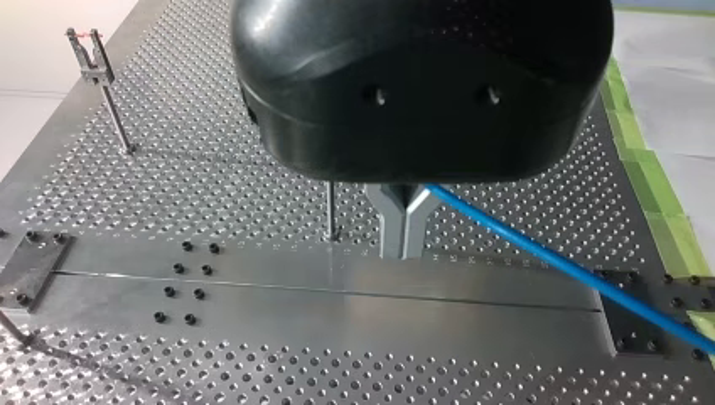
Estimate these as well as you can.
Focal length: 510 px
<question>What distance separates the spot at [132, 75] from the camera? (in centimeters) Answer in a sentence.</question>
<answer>From the viewpoint of this photo, the spot at [132, 75] is 79.5 cm away.</answer>
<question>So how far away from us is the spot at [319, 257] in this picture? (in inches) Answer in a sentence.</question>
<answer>From the viewpoint of this photo, the spot at [319, 257] is 22.4 in away.</answer>
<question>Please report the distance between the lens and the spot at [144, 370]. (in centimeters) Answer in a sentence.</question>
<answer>The depth of the spot at [144, 370] is 47.5 cm.</answer>
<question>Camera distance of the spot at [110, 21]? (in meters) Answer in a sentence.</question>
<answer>Measured from the camera, the spot at [110, 21] is 1.655 m away.</answer>
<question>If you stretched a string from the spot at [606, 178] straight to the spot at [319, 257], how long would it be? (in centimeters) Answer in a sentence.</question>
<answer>The Euclidean distance from the spot at [606, 178] to the spot at [319, 257] measures 39.0 cm.</answer>
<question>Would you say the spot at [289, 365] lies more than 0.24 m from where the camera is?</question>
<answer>Yes</answer>
